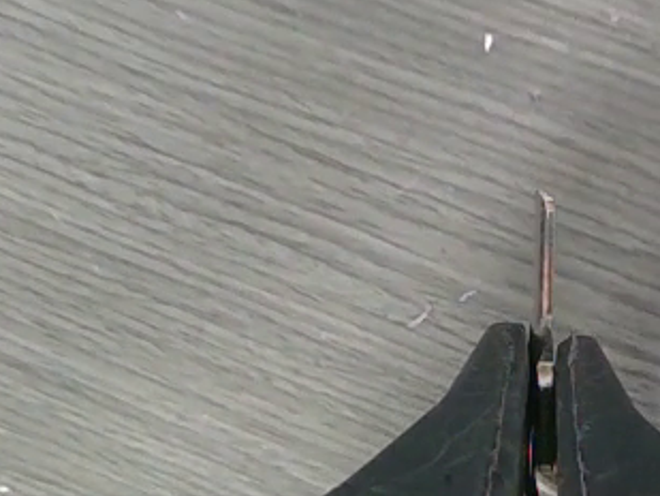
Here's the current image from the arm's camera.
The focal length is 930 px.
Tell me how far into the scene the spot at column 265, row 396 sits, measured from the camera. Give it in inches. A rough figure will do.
Around 8 in.
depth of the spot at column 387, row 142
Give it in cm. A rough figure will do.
Looks like 19 cm.
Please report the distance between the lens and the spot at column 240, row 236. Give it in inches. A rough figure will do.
Maybe 8 in.
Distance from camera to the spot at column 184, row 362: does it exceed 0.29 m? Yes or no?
No
